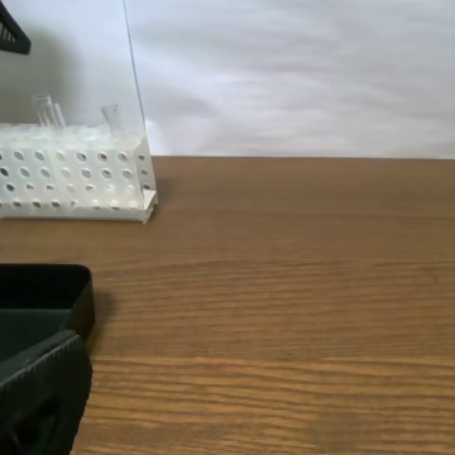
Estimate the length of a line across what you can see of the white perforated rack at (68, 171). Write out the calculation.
True span: about 10.1 cm
Opposite edges: (59, 216), (61, 125)
Span in the image = sqrt((61 - 59)^2 + (216 - 125)^2) = 91 px
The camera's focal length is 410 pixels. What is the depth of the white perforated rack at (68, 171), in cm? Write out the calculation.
Depth = focal length * true span / span in the image = 410 * 10.1 / 91 = 45.5 cm
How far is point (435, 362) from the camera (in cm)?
30.7
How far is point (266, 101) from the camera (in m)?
0.585
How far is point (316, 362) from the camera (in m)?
0.306
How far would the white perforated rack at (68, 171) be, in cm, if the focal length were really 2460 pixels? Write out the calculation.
Depth = focal length * true span / span in the image = 2460 * 10.1 / 91 = 273.0 cm
